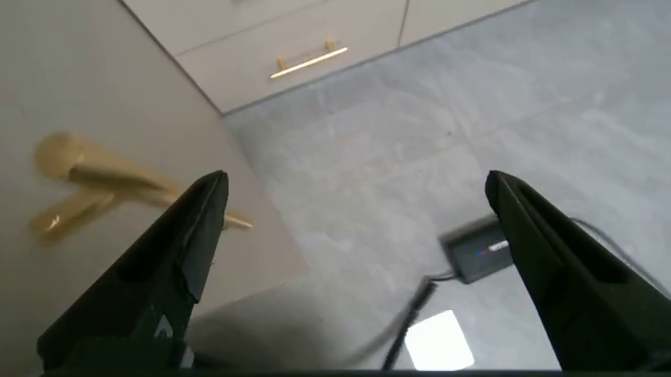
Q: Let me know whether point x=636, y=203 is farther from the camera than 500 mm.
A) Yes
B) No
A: A
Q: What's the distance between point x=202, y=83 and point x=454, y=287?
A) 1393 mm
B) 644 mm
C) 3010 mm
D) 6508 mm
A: B
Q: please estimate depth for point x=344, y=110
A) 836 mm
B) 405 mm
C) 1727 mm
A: A
